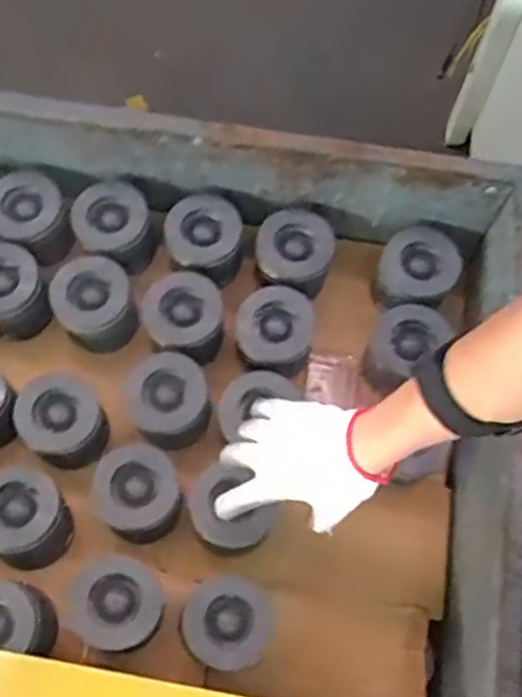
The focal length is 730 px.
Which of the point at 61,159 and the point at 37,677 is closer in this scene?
the point at 37,677

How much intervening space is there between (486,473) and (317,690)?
27.2 centimetres

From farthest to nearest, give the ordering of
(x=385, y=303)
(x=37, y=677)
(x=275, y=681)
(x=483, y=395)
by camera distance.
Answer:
(x=385, y=303)
(x=275, y=681)
(x=37, y=677)
(x=483, y=395)

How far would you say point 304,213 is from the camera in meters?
0.84

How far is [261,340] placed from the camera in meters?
0.78

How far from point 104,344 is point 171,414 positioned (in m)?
0.13

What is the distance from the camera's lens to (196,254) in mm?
818

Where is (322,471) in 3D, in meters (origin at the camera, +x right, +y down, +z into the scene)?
(0.051, 0.104, 0.609)

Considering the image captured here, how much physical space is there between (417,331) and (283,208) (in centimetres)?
21.0

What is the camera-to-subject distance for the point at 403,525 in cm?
76.2

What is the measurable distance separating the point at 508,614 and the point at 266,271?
1.410 feet

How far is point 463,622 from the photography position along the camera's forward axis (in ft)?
2.37

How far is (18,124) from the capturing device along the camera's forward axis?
0.81 meters

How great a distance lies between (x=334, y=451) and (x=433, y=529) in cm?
22.3

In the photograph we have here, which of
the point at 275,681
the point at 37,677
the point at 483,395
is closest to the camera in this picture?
the point at 483,395

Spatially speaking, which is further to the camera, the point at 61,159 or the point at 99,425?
the point at 61,159

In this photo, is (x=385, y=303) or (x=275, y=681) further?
(x=385, y=303)

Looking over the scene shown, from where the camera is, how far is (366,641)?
0.73 m

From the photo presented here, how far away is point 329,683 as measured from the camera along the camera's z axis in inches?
28.14

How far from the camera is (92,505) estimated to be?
75.6 cm

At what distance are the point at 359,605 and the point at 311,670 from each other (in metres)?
0.08

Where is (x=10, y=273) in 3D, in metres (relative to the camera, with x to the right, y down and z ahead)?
(-0.278, -0.080, 0.810)

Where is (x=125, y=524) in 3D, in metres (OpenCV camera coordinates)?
(-0.132, 0.174, 0.703)
